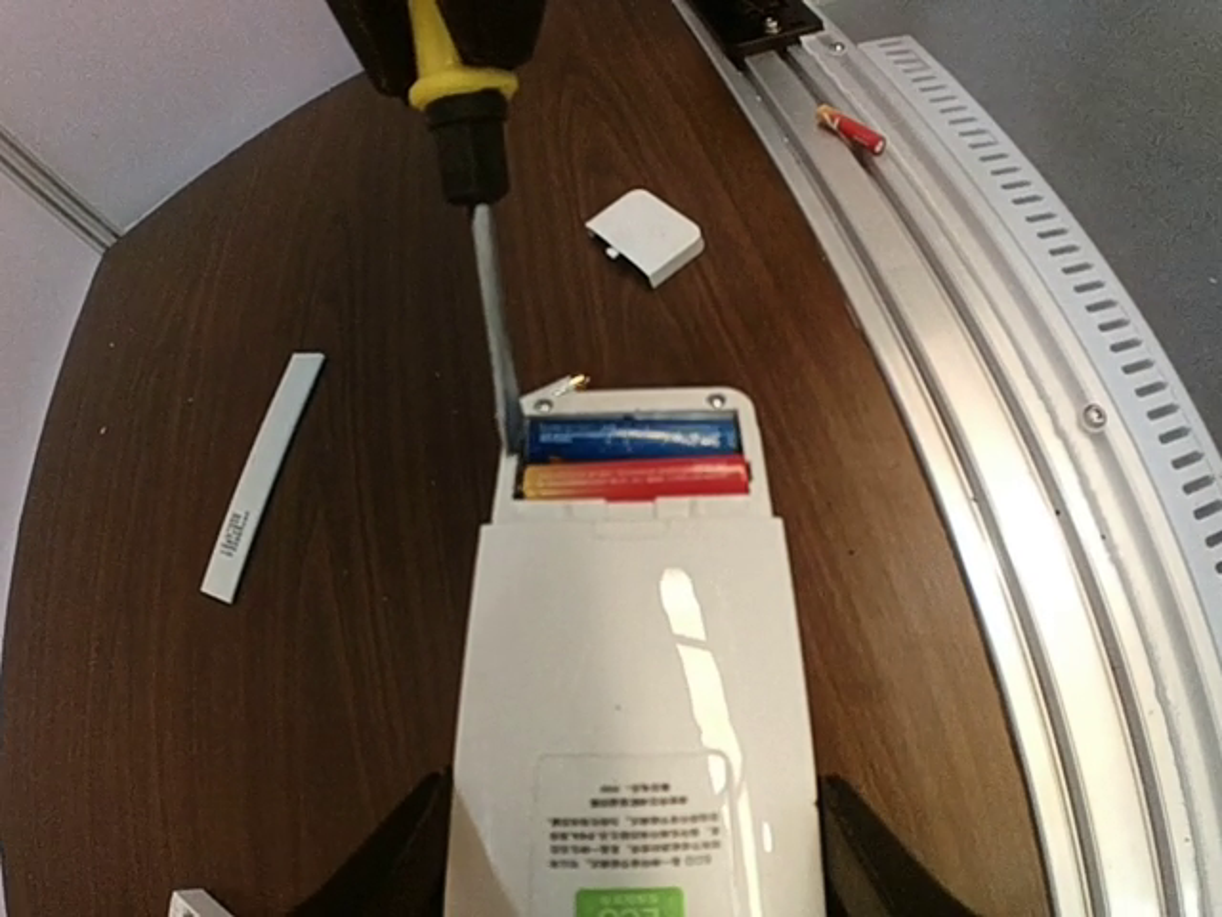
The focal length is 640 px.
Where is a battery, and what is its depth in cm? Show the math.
Pixel: (711, 434)
Opposite edges: (527, 441), (737, 435)
Span in pixels = √((737 − 527)² + (441 − 435)²) = 210 px
Real span ≈ 4.3 cm
Distance from the camera = focal length × real span / span in pixels = 640 × 4.3 / 210 = 13.1 cm
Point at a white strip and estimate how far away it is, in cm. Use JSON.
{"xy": [239, 526], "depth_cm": 30.8}
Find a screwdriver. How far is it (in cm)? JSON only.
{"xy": [464, 100], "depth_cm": 9.0}
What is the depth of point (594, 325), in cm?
29.3
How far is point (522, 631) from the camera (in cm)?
10.1
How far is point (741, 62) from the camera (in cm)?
35.0
